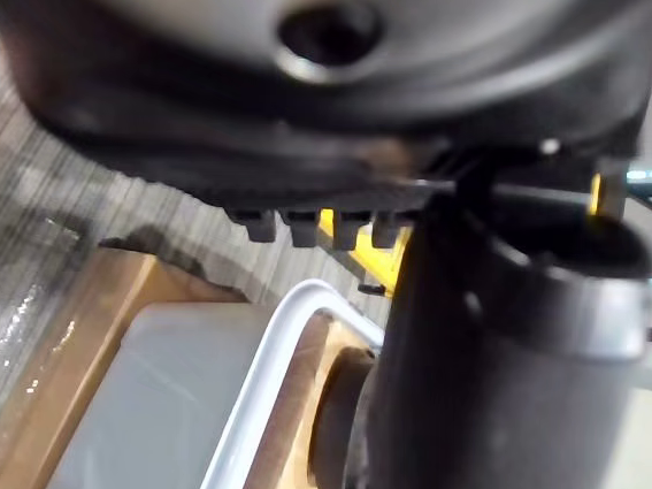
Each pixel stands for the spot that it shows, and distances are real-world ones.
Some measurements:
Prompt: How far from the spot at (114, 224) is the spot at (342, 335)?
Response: 56.4 centimeters

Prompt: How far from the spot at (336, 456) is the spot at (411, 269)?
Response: 31.0 centimeters

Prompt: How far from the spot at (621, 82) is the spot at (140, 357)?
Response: 53.7 centimeters

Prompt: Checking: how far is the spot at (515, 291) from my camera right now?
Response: 4.1 centimeters

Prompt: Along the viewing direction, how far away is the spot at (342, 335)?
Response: 36.7 centimeters

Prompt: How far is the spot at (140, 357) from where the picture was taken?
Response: 46.3 centimeters

